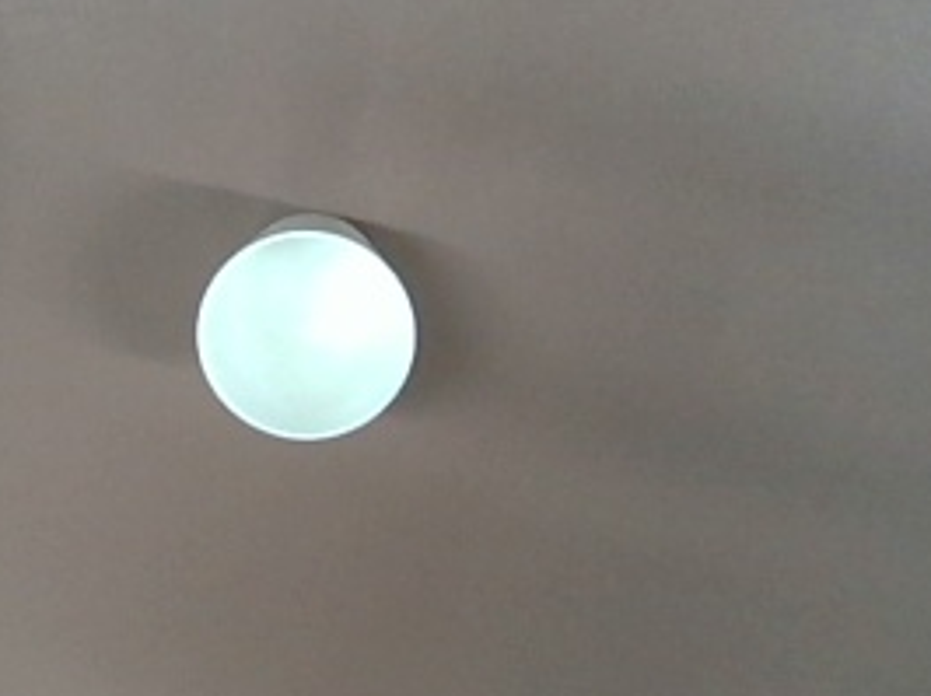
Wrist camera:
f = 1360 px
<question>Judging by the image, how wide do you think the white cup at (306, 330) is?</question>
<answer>7.6 cm</answer>
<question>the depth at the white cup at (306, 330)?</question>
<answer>48.5 cm</answer>
